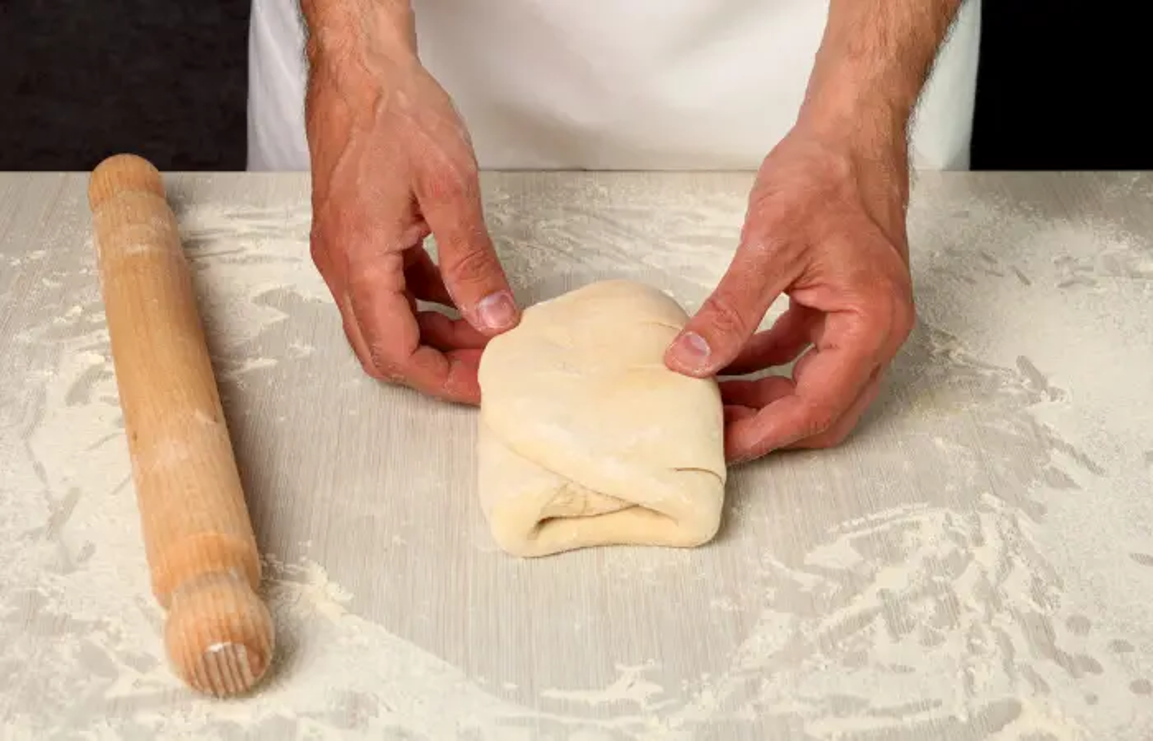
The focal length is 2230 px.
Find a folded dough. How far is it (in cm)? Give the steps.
Position in the image: (597, 428)
Edge pixels: (577, 290), (613, 544)
Size in pixels = √((613 - 577)² + (544 - 290)²) = 257 px
Actual size ≈ 14.1 cm
Distance = focal length · actual size / size in pixels = 2230 · 14.1 / 257 = 122.3 cm
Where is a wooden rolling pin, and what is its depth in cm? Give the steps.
Position in the image: (178, 437)
Edge pixels: (119, 155), (233, 694)
Size in pixels = √((233 - 119)² + (694 - 155)²) = 551 px
Actual size ≈ 30.3 cm
Distance = focal length · actual size / size in pixels = 2230 · 30.3 / 551 = 122.6 cm
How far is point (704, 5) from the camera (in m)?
1.52
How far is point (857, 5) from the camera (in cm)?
137.4
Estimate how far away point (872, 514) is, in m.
1.26
